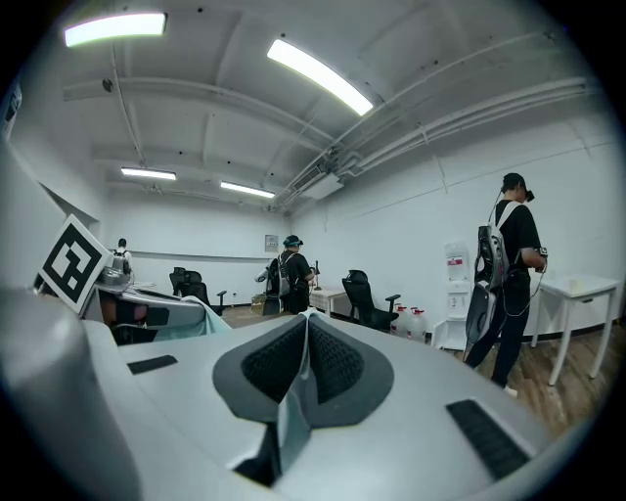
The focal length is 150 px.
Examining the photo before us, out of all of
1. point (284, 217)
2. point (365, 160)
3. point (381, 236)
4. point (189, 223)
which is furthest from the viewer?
point (284, 217)

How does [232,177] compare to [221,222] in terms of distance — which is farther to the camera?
[221,222]

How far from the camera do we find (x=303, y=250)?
14.003 ft

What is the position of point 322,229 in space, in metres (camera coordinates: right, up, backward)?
(0.276, 0.423, -3.703)

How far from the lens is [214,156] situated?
2.466 meters

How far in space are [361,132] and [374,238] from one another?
6.233 feet

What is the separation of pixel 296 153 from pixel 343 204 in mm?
1489

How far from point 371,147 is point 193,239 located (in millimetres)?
4552

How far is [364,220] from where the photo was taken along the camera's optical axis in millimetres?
2731

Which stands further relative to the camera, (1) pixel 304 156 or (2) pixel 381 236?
(1) pixel 304 156

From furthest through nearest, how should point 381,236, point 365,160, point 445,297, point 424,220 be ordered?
point 381,236, point 365,160, point 424,220, point 445,297

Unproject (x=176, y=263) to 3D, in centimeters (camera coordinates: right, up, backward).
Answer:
(-339.1, -44.3, -294.9)

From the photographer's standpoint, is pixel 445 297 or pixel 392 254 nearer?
pixel 445 297

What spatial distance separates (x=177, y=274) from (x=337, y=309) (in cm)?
360.6

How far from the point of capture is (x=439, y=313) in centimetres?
151.6

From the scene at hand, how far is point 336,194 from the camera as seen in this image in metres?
3.386

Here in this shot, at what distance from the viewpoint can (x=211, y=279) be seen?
3458 mm

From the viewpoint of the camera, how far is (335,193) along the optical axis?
3.422m

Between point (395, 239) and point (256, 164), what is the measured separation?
3178 mm

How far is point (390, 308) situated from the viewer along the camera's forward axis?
5.296 feet

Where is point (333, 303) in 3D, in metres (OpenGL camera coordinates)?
(0.494, -1.315, -3.222)

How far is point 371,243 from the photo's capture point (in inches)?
101.07

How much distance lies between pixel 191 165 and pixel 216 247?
211.1cm
